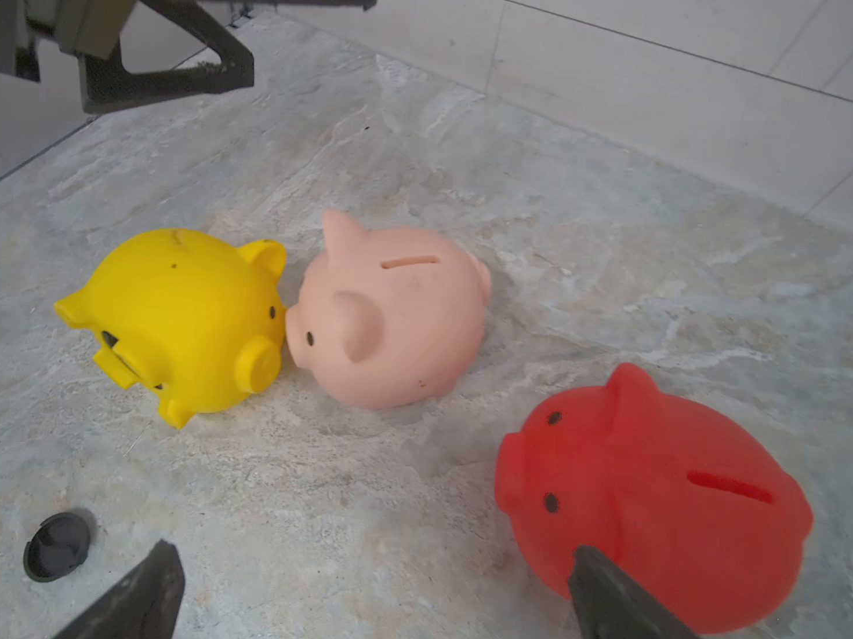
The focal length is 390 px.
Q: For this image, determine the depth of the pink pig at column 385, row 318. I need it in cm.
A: The estimated depth of the pink pig at column 385, row 318 from the camera is 20.6 cm.
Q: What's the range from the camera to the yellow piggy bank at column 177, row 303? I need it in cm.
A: Along the camera's viewing axis, the yellow piggy bank at column 177, row 303 is 21.2 cm out.
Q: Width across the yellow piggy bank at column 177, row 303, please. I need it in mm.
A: In reality, the yellow piggy bank at column 177, row 303 is 137 mm wide.
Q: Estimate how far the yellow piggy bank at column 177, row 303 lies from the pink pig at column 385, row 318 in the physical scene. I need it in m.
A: In the real scene, the pink pig at column 385, row 318 and the yellow piggy bank at column 177, row 303 are separated by 0.113 m, point to point.
